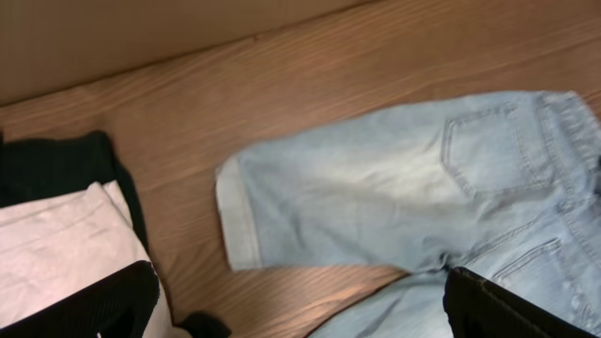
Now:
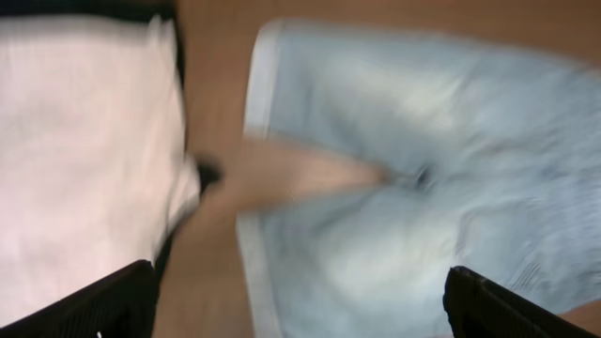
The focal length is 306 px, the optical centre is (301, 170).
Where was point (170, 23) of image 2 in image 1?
[112, 187]
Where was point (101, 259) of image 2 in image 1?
out of view
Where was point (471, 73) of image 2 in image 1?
[449, 134]
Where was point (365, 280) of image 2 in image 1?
out of view
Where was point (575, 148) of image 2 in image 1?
[571, 177]
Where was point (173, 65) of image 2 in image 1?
[129, 238]
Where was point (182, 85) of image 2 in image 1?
[146, 250]
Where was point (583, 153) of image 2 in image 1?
[580, 179]
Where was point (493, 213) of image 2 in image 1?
[524, 273]
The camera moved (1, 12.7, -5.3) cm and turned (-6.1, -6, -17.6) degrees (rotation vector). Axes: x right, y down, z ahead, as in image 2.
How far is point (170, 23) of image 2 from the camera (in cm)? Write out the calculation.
In image 1: (112, 187)
Lens distortion: small
Corrected for the turn = (112, 187) rotated by (6.1, 6, 17.6) degrees = (160, 104)
Disparity in y = 104 − 23 = 81 px
Pixels from centre = 104 − 170 = -66 px
Depth = (focal length × move down − pixels from centre × move ahead) ÷ disparity = (306 × 12.7 − (-66) × (-5.3)) ÷ 81 = (3886.2 − 349.8) ÷ 81 = 3536.4 ÷ 81 = 43.7 cm
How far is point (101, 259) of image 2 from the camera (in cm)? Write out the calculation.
In image 1: out of view, so can't triangulate
Depth by eye ≈ 38.9 cm
